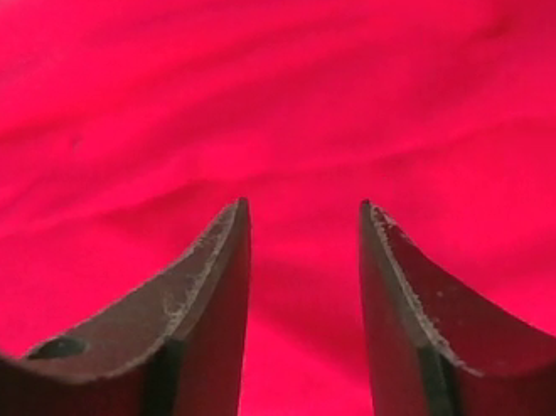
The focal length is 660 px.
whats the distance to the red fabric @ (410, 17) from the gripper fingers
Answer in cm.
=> Approximately 12.1 cm.
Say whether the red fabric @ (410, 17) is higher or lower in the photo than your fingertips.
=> Higher.
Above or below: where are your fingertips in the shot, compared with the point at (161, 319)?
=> Above.
